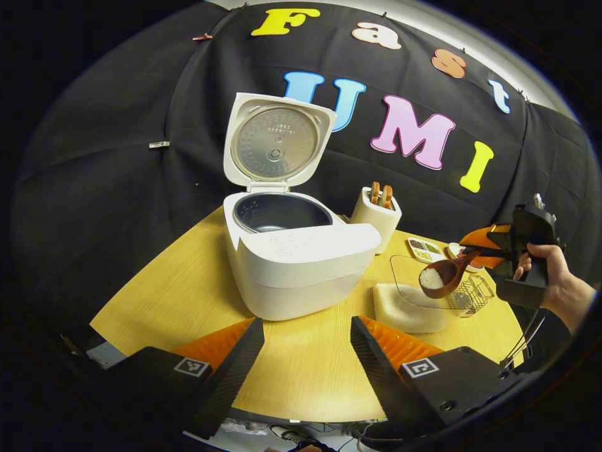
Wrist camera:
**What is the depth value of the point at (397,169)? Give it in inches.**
28.8 in

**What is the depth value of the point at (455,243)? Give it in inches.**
28.3 in

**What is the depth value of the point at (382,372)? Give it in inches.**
2.7 in

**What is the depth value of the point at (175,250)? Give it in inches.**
16.8 in

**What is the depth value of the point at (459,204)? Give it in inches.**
29.3 in

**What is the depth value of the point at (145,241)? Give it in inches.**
28.4 in

